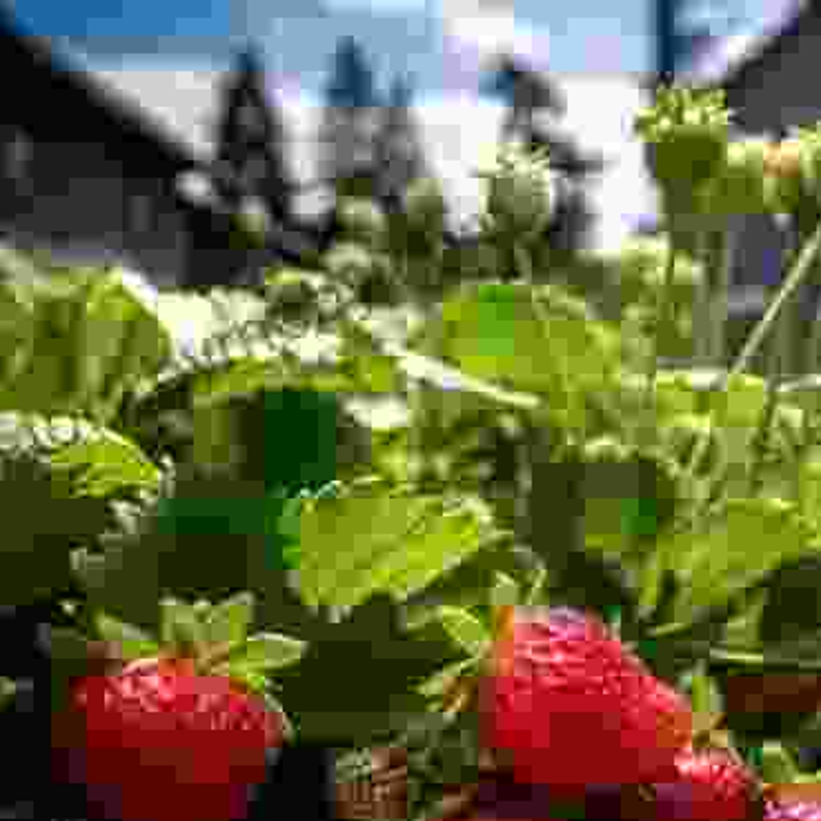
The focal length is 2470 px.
What's the depth to the green stem at pixel (755, 343)? Tell me briefly. -> 475 mm from the camera.
What distance separates the strawberry leaf at pixel (381, 541) from the camera? Tell me briefly. -> The strawberry leaf at pixel (381, 541) sits about 398 mm away.
What is the direct line distance between the point at (239, 521) and the ripe red strawberry at pixel (167, 755)? Tell me briefly. -> Best guess: 41 mm.
Find the distance between the point at (183, 550) and the camera. Tell me briefly. -> I'd say 390 mm.
Depth to the ripe red strawberry at pixel (167, 755), please. Tell me briefly. -> 372 mm, roughly.
Find the depth of the point at (239, 521). Tell me briefly. -> Close to 392 mm.
